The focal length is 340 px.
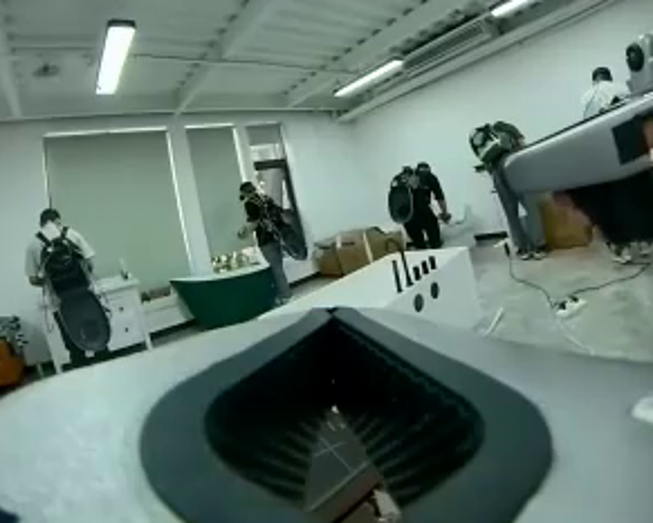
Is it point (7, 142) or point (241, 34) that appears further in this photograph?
point (7, 142)

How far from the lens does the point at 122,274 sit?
143.11 inches

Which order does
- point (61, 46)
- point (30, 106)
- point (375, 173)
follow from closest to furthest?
point (61, 46), point (30, 106), point (375, 173)

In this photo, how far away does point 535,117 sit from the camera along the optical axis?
3.67 meters

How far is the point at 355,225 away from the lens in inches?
233.70

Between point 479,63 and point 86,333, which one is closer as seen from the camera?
point 86,333

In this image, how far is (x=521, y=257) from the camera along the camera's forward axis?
361.5cm

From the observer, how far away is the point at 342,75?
388.8 centimetres

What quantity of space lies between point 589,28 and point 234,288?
5.20 metres

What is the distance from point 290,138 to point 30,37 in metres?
3.86

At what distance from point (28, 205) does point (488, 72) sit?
597.0 centimetres

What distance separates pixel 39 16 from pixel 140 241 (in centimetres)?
283.3

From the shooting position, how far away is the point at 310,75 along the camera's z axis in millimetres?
4169

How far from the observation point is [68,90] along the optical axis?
2.79 m

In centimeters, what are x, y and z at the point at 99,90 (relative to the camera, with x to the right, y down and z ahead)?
(-207.6, -139.2, 241.8)

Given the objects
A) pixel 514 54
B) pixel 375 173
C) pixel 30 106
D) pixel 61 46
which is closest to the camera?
pixel 61 46

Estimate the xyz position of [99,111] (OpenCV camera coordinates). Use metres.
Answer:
(-2.671, -1.570, 3.204)

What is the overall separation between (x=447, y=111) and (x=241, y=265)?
376.0 cm

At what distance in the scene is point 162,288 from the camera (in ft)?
13.81

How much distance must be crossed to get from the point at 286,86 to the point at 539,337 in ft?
14.15

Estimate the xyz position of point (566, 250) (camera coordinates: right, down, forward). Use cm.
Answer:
(257.2, 2.7, 330.2)

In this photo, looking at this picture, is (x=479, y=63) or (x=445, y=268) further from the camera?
(x=479, y=63)

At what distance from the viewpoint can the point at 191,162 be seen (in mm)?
4305
